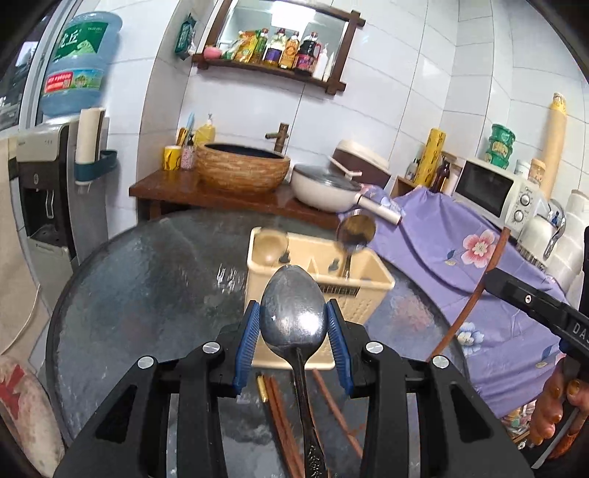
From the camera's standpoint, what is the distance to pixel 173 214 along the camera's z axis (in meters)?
0.539

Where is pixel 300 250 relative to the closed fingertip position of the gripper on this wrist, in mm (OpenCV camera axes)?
(7, -31, 118)

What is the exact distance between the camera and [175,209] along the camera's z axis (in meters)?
0.733

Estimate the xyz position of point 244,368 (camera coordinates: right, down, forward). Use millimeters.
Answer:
(-19, 46, 75)

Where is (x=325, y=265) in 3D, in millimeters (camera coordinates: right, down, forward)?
(36, 21, 259)

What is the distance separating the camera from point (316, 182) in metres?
0.762

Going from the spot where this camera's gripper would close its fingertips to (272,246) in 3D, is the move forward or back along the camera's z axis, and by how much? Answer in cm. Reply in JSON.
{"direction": "forward", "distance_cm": 10.8}

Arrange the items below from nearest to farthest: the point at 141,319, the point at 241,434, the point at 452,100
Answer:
the point at 241,434 < the point at 141,319 < the point at 452,100

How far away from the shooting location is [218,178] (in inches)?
28.72

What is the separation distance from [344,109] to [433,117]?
631 mm

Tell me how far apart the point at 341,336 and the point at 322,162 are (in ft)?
3.876

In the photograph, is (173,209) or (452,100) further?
(452,100)

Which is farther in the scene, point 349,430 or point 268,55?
point 268,55

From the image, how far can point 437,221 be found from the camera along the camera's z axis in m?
0.861

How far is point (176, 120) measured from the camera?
2.879ft

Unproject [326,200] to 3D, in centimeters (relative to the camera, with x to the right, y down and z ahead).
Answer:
(11.6, -16.8, 79.1)

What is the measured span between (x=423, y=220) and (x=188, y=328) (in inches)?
39.01

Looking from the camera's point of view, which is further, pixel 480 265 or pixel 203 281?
pixel 480 265

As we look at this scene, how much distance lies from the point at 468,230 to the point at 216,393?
3.244 ft

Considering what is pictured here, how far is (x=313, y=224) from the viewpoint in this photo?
0.722m

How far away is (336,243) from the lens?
242 mm

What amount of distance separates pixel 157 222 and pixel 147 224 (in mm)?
28

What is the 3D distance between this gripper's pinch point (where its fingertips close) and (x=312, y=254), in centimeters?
12.6

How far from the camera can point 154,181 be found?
0.722 m

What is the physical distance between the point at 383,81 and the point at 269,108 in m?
0.663

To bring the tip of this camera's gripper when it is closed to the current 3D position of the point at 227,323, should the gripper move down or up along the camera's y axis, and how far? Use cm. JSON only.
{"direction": "down", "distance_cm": 7.5}

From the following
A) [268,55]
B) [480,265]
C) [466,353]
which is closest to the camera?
[466,353]
